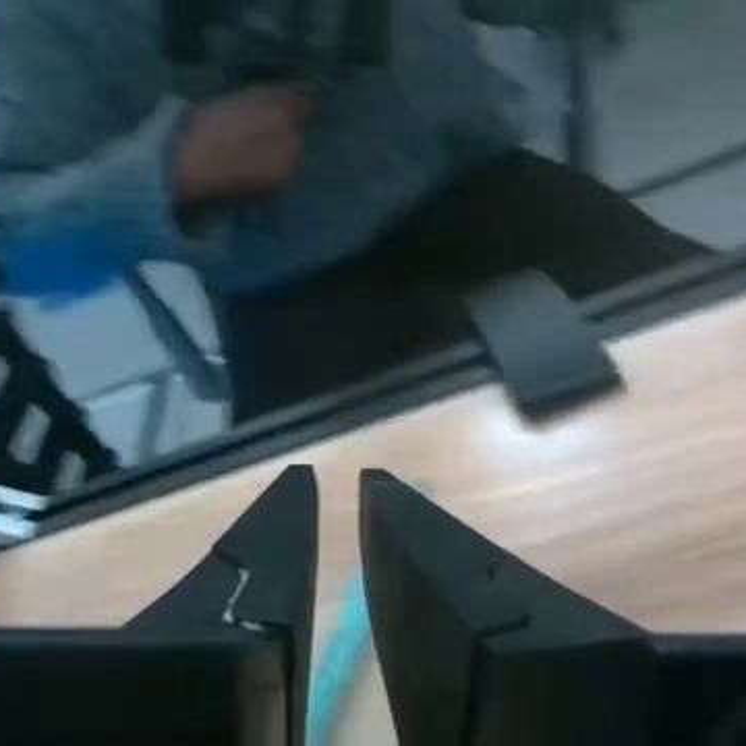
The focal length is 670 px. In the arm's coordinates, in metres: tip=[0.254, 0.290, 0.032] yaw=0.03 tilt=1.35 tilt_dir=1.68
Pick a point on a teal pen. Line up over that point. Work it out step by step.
Teal pen: at (330, 653)
Going straight down, the gripper lands at: (412, 662)
Gap right in the picture ≈ -0.017 m
Gap up in the picture ≈ 0.006 m
Picture right, in the arm's axes = (cos(yaw), sin(yaw)) = (cos(0.03), sin(0.03)) = (1.000, 0.030)
Picture up, in the arm's axes = (-sin(yaw), cos(yaw)) = (-0.030, 1.000)
Move = gap right × picture right + gap up × picture up = -0.017 × (1.000, 0.030) + 0.006 × (-0.030, 1.000) = (-0.017, 0.005) m
Target = tip + move = (0.254, 0.290) + (-0.017, 0.005) = (0.237, 0.295) m
Distance to move = √((-0.017)² + 0.005²) = 0.018 m
Already lined up (within 0.02 m)? 0.018 < 0.02, so yes
